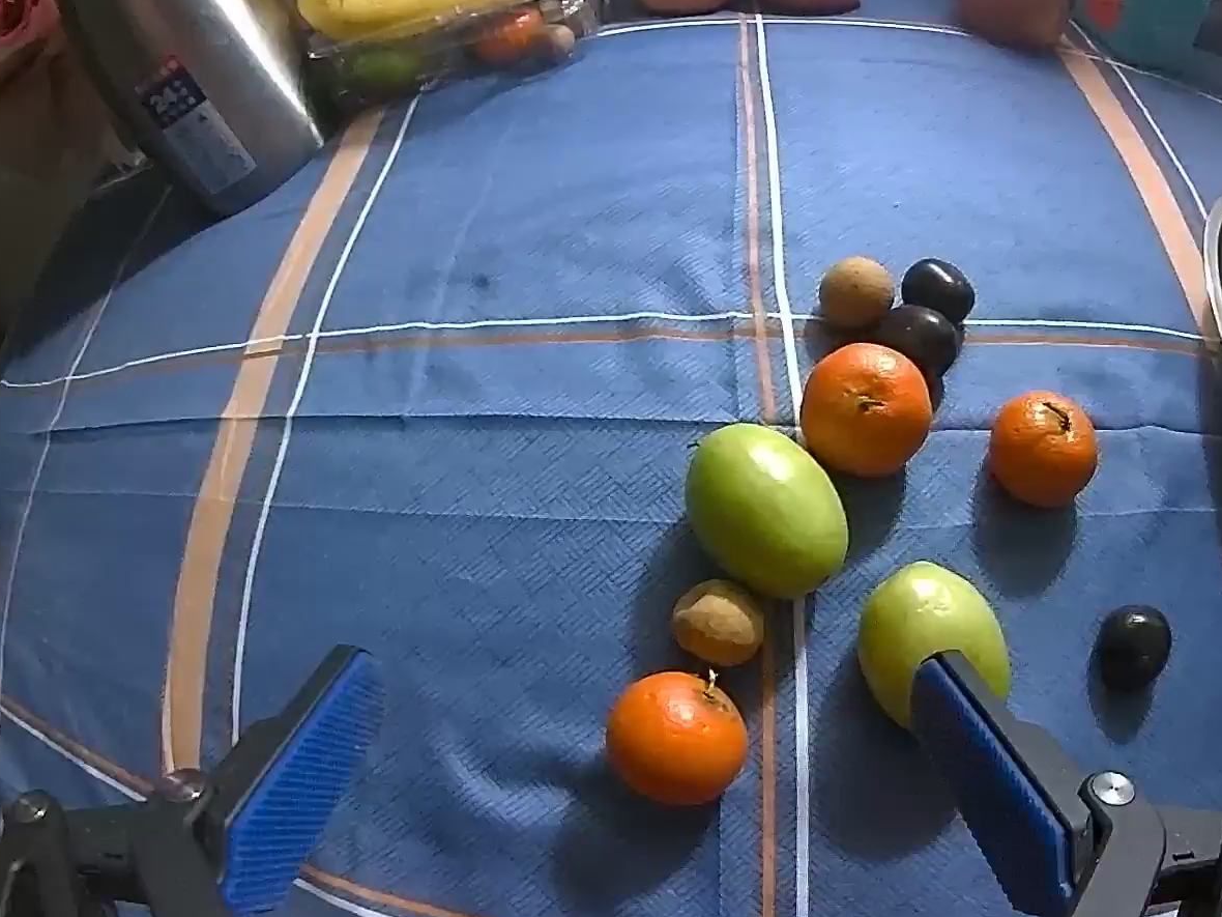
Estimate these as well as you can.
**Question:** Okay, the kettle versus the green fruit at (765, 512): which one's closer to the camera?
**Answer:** The green fruit.

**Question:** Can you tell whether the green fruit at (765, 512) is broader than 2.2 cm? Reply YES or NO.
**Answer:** YES.

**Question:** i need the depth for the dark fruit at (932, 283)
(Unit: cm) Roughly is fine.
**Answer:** 20 cm.

